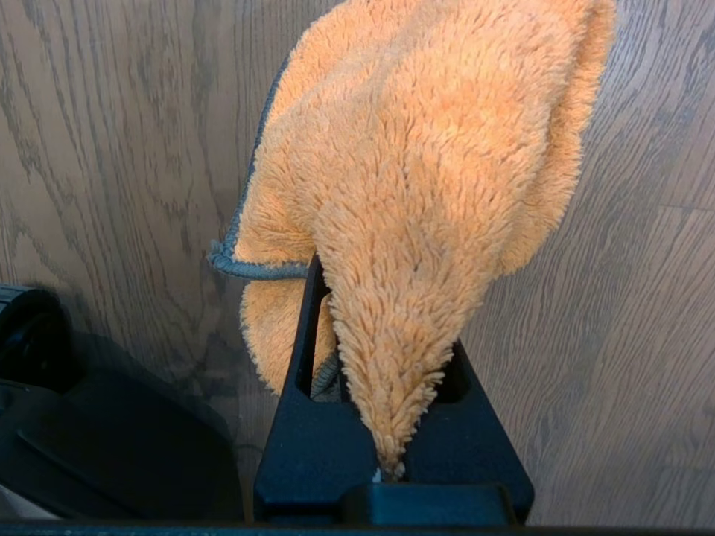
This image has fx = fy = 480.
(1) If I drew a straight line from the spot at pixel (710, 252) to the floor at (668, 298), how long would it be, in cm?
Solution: ~5.5 cm
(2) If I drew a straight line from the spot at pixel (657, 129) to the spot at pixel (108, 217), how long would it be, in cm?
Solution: ~51.7 cm
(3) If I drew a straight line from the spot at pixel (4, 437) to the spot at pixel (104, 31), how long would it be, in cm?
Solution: ~33.7 cm
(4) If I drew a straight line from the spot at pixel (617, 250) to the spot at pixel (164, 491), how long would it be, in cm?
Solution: ~47.2 cm
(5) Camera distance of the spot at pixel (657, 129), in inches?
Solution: The spot at pixel (657, 129) sits about 16.3 in away.
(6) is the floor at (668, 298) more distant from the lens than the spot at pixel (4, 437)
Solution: yes
